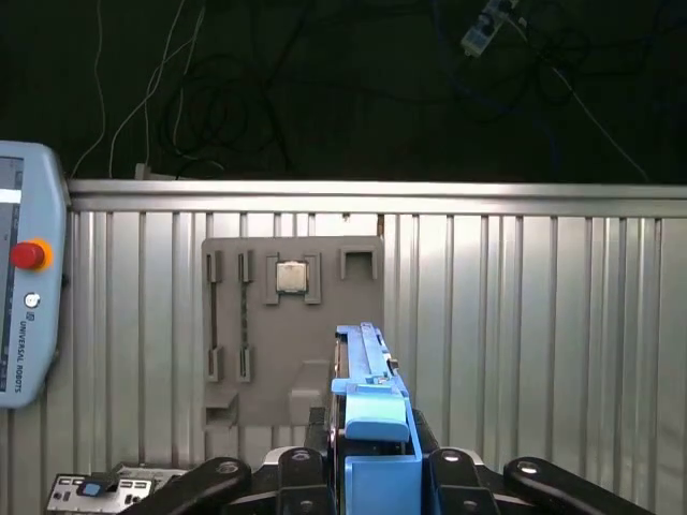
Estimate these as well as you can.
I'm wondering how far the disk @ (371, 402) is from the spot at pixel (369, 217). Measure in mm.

374 mm.

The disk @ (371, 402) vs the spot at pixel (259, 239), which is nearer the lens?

The disk @ (371, 402).

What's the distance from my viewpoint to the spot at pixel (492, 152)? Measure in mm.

1307 mm.

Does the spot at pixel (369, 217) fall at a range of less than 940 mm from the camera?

Yep.

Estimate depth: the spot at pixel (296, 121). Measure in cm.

130.7 cm.

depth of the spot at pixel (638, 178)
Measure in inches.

51.4 in.

